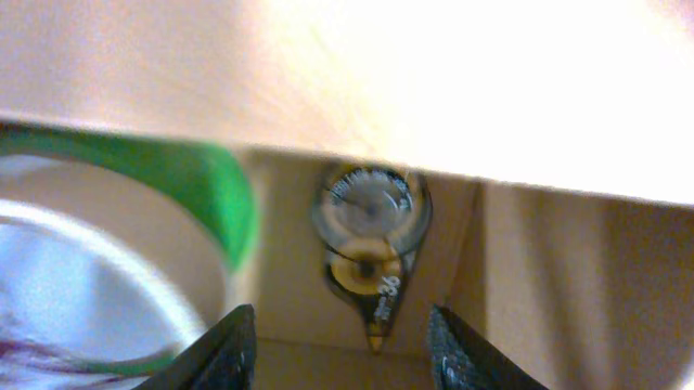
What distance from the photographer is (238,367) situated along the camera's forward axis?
0.262ft

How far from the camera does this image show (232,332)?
76 millimetres

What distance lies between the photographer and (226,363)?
0.071 meters
